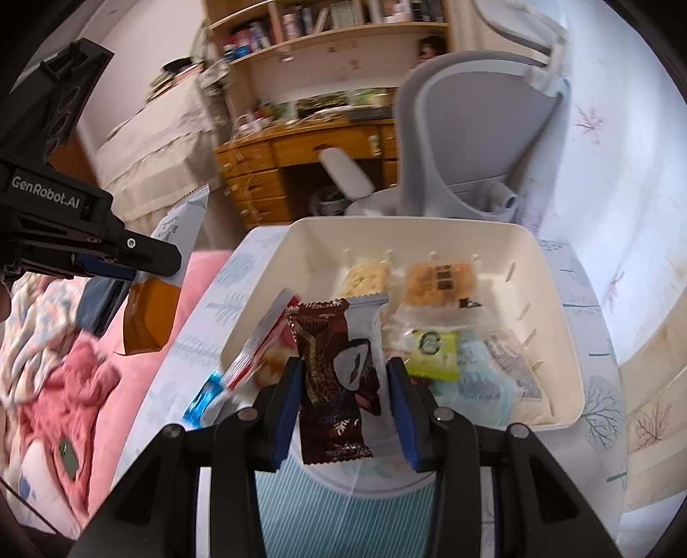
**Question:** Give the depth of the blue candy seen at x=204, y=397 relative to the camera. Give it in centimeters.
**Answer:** Close to 27 cm.

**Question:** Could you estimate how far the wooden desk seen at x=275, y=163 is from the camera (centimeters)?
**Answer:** Estimated at 110 cm.

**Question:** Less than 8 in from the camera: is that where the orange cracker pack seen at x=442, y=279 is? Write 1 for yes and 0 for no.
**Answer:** 0

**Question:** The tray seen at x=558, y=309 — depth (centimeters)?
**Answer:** Somewhere near 18 cm.

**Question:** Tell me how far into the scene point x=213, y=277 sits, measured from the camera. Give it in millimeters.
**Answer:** 659 mm.

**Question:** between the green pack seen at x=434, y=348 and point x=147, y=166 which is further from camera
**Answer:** Point x=147, y=166, I'd say.

